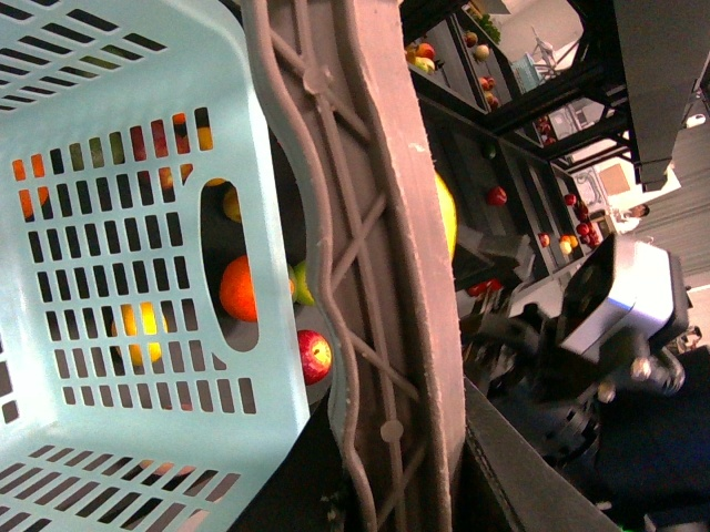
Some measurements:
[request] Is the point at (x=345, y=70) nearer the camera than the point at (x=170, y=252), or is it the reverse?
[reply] The point at (x=345, y=70)
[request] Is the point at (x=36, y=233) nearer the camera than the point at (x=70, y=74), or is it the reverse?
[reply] The point at (x=70, y=74)
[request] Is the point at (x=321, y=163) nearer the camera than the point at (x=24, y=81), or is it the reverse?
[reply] The point at (x=321, y=163)
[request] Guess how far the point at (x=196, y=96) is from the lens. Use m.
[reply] 0.244 m
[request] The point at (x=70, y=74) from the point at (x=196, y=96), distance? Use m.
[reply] 0.066 m
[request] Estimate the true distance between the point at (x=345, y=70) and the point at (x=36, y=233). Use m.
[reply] 0.306 m
